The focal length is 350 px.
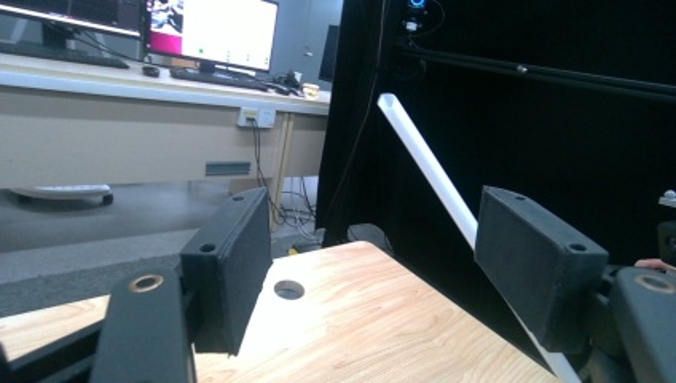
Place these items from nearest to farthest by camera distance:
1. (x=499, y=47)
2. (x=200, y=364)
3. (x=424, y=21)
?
(x=200, y=364)
(x=499, y=47)
(x=424, y=21)

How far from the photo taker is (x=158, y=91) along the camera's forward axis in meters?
1.308

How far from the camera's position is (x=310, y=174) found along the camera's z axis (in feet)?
6.282

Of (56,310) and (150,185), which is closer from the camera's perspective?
(56,310)

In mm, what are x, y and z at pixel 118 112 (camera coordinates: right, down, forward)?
(-812, -293, 1270)

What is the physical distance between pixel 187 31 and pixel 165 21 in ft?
0.322

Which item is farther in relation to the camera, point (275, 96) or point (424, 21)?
point (275, 96)

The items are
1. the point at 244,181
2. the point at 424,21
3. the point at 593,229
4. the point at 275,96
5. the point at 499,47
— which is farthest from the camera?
the point at 244,181

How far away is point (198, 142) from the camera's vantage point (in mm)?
1490

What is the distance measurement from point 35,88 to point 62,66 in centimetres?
16.8

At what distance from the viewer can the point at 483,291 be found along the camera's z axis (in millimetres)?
1342

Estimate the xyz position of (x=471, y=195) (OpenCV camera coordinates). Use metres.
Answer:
(0.514, 0.014, 1.338)

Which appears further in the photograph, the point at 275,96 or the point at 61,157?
the point at 275,96

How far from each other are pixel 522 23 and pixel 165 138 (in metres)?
1.383

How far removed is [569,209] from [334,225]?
99.9 centimetres

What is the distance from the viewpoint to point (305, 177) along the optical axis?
2.095 m

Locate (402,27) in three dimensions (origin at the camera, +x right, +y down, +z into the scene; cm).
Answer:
(27.0, -68.8, 144.8)

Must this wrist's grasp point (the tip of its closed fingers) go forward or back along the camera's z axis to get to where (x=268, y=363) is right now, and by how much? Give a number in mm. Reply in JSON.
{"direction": "forward", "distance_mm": 303}

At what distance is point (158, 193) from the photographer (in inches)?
79.11

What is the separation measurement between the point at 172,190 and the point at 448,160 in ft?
5.245

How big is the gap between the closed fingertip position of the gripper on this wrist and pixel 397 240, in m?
1.648

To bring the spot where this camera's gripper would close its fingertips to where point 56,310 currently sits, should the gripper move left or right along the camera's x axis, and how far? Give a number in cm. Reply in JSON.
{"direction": "left", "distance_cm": 35.8}

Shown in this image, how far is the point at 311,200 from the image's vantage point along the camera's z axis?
6.929ft

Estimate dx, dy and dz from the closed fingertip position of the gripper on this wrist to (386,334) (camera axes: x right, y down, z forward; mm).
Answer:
(61, 201, 392)

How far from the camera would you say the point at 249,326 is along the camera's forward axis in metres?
0.463

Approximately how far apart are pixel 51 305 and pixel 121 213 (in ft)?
2.200

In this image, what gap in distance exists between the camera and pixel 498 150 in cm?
122.7
